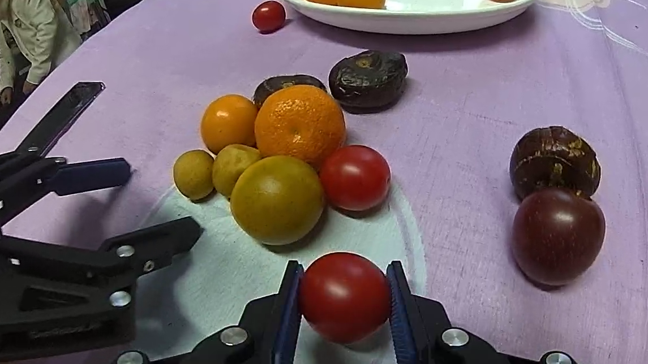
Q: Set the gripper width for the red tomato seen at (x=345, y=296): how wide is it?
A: The width across the red tomato seen at (x=345, y=296) works out to 2.8 cm.
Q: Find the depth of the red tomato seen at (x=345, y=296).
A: Measured from the camera, the red tomato seen at (x=345, y=296) is 9.9 cm away.
